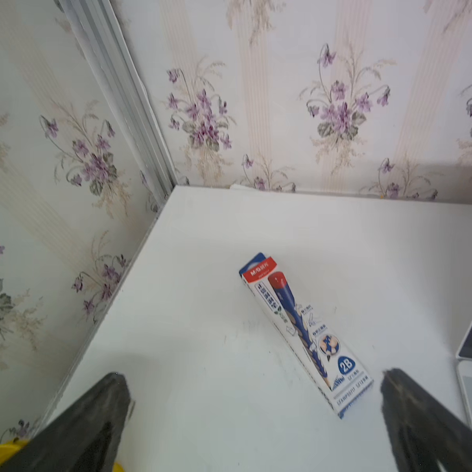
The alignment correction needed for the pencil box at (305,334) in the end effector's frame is 5.6cm to the right and 14.3cm down.
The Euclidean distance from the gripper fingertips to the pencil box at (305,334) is 21.9cm.
